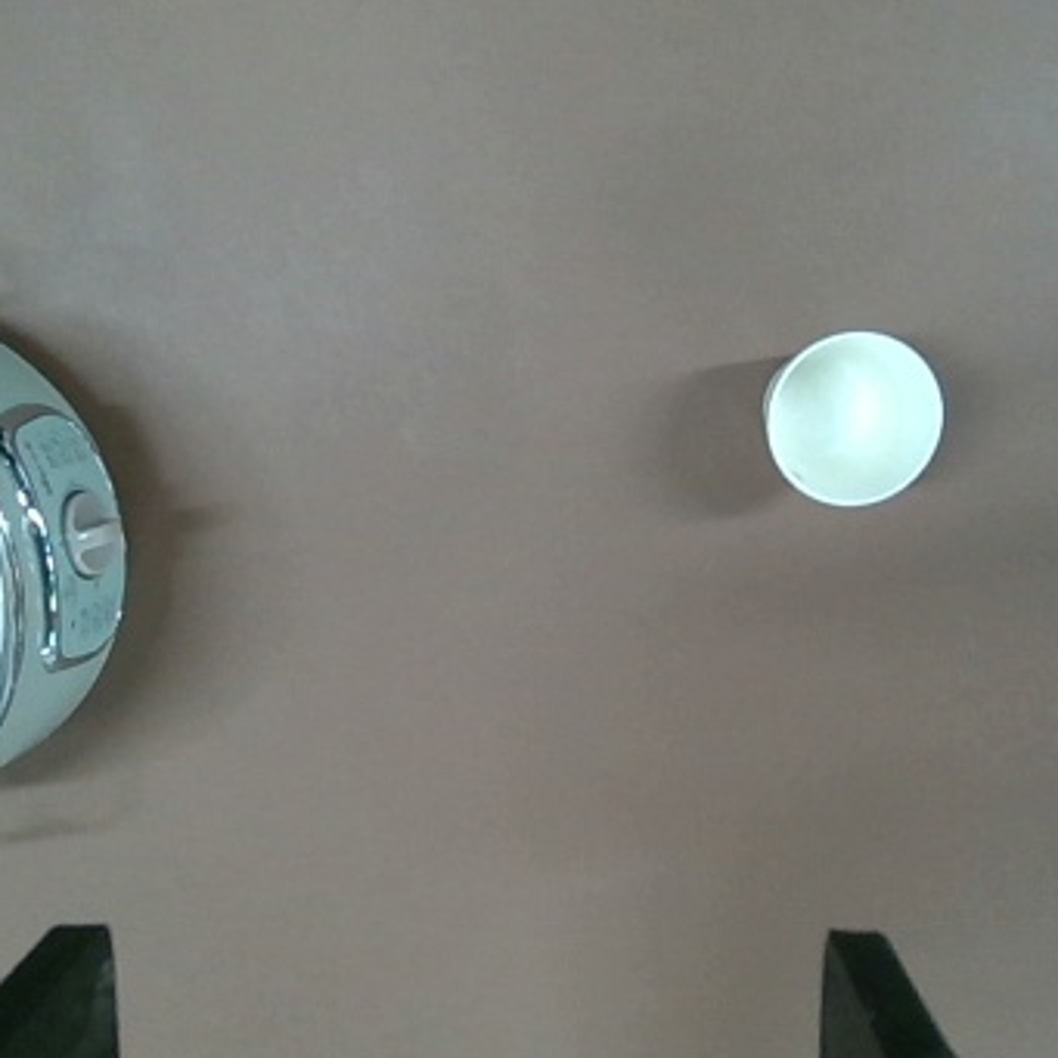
How broad is the cup near [854, 411]? Reply in plain English.

Edge to edge, the cup near [854, 411] spans 0.08 m.

please estimate depth for the cup near [854, 411]
Reply in plain English.

Relative to the camera, the cup near [854, 411] sits at a depth of 0.57 m.

